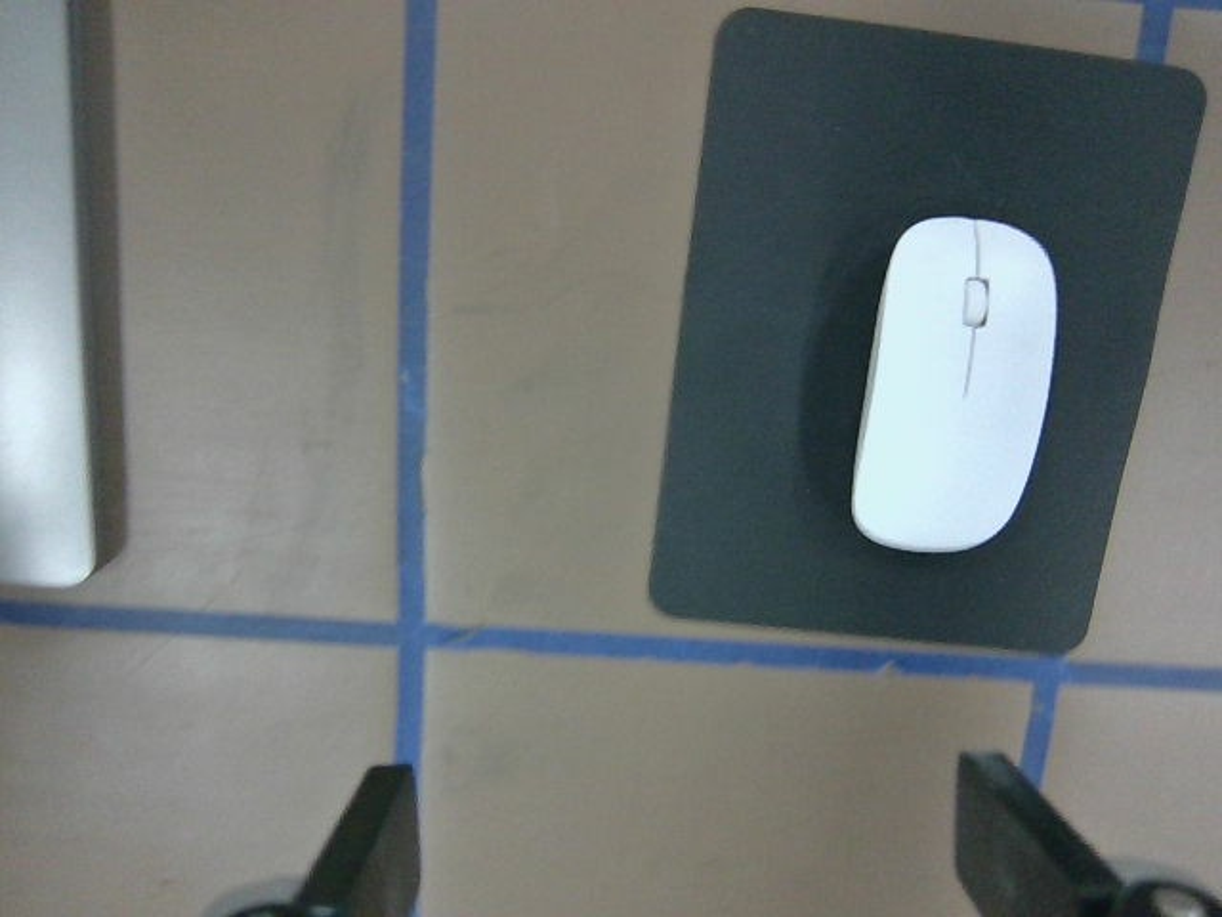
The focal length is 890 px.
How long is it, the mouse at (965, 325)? roughly 0.111 meters
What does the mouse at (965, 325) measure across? roughly 0.061 meters
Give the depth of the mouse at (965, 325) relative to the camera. roughly 0.286 meters
